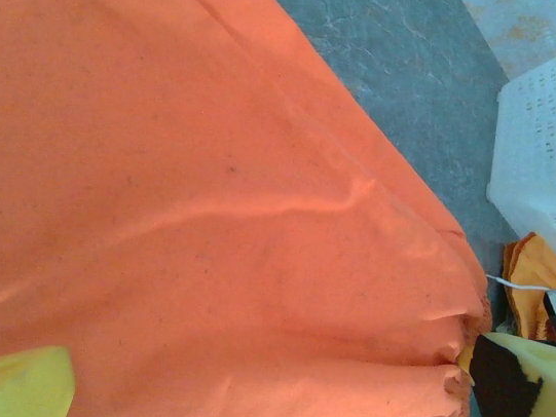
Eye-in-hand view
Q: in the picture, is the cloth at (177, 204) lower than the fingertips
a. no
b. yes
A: a
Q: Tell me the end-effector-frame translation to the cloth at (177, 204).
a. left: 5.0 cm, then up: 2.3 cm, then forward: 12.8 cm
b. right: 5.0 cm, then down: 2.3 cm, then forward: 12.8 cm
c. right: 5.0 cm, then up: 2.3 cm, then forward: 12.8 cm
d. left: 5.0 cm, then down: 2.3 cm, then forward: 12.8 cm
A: d
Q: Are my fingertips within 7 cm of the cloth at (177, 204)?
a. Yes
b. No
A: b
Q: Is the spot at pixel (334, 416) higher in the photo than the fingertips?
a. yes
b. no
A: b
